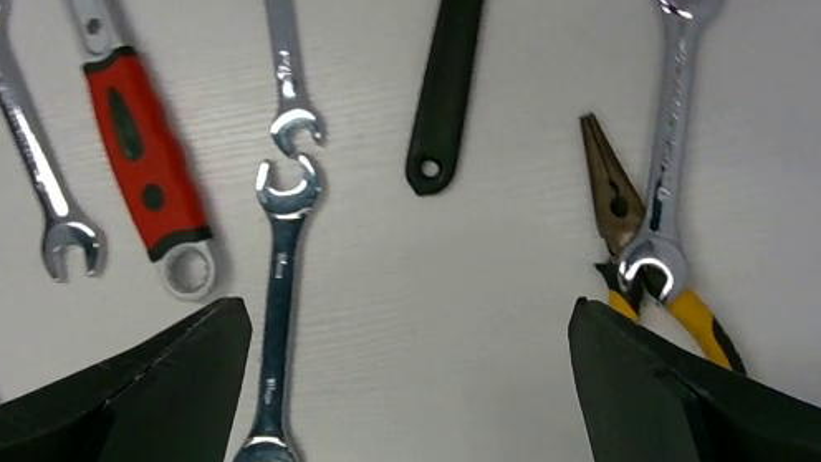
Prompt: If I want to set a napkin beside the red-handled wrench at (131, 144) on the side facing the black-handled wrench at (452, 45), which side of the red-handled wrench at (131, 144) is that in the image, left or right? Format: JSON
Response: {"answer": "right"}

Prompt: Does moving the red-handled wrench at (131, 144) a short way to the left in the image take it farther from the black-handled wrench at (452, 45)? Format: JSON
Response: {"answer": "yes"}

